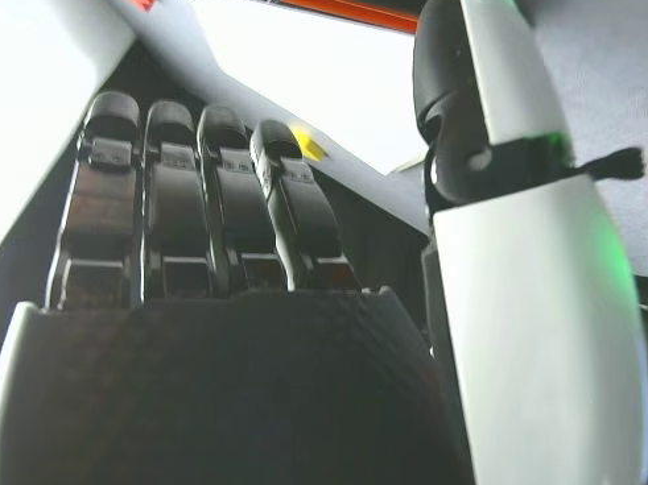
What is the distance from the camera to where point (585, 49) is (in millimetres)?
163

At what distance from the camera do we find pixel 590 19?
0.482ft

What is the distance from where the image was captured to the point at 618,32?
0.477 feet

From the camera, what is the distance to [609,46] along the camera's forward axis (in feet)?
0.51

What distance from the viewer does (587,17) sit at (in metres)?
0.15

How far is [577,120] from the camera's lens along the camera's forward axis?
0.687 feet

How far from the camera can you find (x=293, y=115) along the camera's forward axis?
481 mm

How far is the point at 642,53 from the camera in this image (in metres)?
0.15

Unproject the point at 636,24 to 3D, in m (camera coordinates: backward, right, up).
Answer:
(-0.138, 0.110, 0.077)

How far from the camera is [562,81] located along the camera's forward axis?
0.19m
